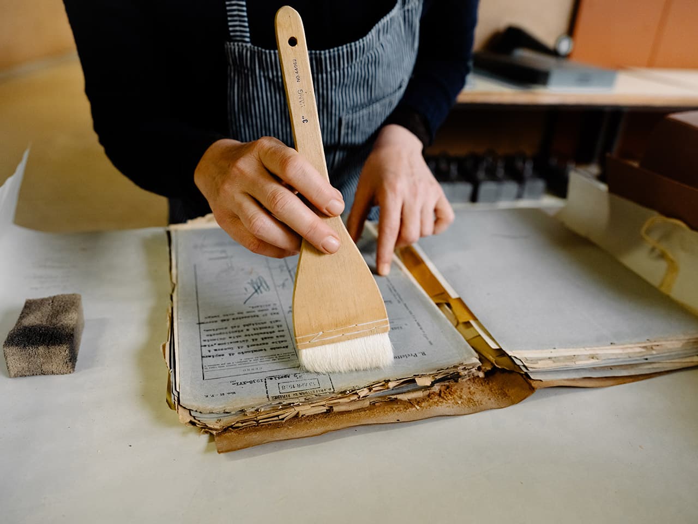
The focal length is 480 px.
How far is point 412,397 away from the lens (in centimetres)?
47

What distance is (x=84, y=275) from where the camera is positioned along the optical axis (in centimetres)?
65

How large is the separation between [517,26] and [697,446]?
5.53 feet

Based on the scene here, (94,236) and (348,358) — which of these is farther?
(94,236)

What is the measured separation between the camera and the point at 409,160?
69 centimetres

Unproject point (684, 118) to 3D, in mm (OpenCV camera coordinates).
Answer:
(467, -199, 663)

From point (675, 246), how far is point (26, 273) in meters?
0.86

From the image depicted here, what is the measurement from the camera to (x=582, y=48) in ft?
5.95

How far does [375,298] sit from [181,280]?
0.88 ft

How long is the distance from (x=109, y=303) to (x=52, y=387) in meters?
0.14

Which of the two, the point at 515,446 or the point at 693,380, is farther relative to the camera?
the point at 693,380

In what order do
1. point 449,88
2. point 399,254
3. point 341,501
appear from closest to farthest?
point 341,501 → point 399,254 → point 449,88

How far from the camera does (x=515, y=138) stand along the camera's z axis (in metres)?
2.08

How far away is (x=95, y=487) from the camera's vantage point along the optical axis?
38 cm

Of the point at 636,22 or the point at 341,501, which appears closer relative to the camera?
the point at 341,501

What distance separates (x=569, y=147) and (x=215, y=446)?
2143 mm

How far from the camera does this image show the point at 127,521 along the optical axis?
0.36m

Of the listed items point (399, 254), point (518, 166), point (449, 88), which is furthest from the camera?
point (518, 166)

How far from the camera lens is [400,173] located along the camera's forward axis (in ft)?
2.16

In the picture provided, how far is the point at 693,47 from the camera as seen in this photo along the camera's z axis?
1869mm

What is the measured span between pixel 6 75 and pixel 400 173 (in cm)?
298

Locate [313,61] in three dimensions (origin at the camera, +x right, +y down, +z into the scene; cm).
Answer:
(-5, -30, 72)

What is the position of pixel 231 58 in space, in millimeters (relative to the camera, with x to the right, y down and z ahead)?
(-175, -302, 708)
